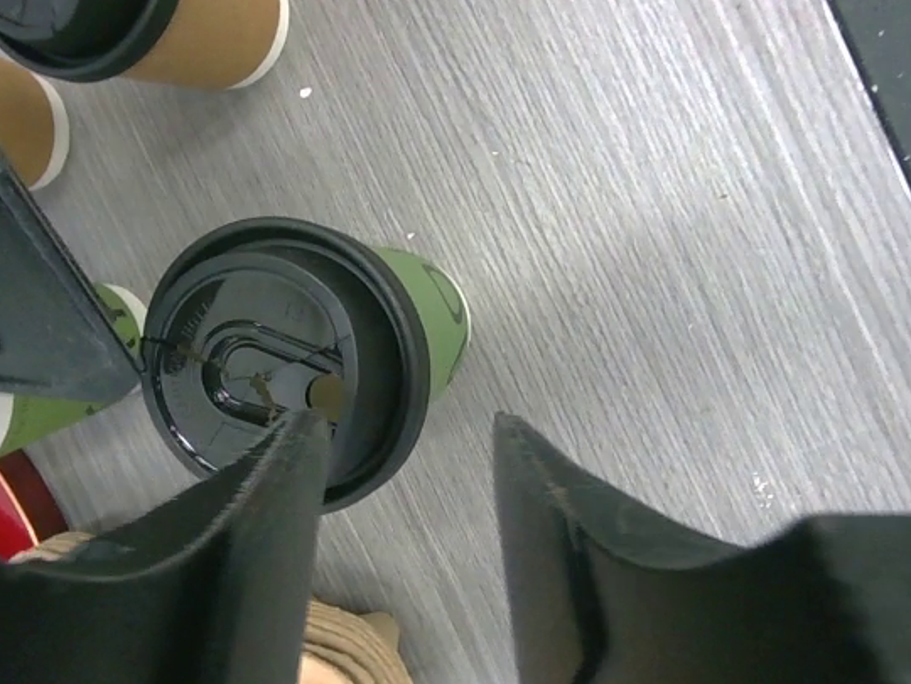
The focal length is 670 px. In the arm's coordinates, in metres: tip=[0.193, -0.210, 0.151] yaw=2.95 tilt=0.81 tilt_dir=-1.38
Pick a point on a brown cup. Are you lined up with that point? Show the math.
Brown cup: pixel (21, 108)
Where the gripper would land if lowered vertically: (532, 343)
Gap right in the image ~ -0.238 m
Gap up in the image ~ 0.106 m
Image right, in the arm's axes = (cos(yaw), sin(yaw)) = (cos(2.95), sin(2.95)) = (-0.982, 0.190)
Image up, in the arm's axes = (-sin(yaw), cos(yaw)) = (-0.190, -0.982)
Move = gap right * image right + gap up * image up = -0.238 * (-0.982, 0.190) + 0.106 * (-0.190, -0.982) = (0.214, -0.149) m
Target = tip + move = (0.193, -0.210) + (0.214, -0.149) = (0.407, -0.359) m
Length of the move = sqrt(0.214**2 + (-0.149)**2) = 0.261 m
Lined up (within 0.02 m)? 0.261 >= 0.02, so no
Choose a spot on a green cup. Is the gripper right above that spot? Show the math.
Green cup: pixel (36, 416)
Where the gripper would land if lowered vertically: (532, 343)
Gap right in the image ~ -0.187 m
Gap up in the image ~ -0.028 m
Image right, in the arm's axes = (cos(yaw), sin(yaw)) = (cos(2.95), sin(2.95)) = (-0.982, 0.190)
Image up, in the arm's axes = (-sin(yaw), cos(yaw)) = (-0.190, -0.982)
Move = gap right * image right + gap up * image up = -0.187 * (-0.982, 0.190) + (-0.028) * (-0.190, -0.982) = (0.189, -0.008) m
Target = tip + move = (0.193, -0.210) + (0.189, -0.008) = (0.382, -0.218) m
Length of the move = sqrt(0.189**2 + (-0.008)**2) = 0.189 m
Lined up (within 0.02 m)? 0.189 >= 0.02, so no
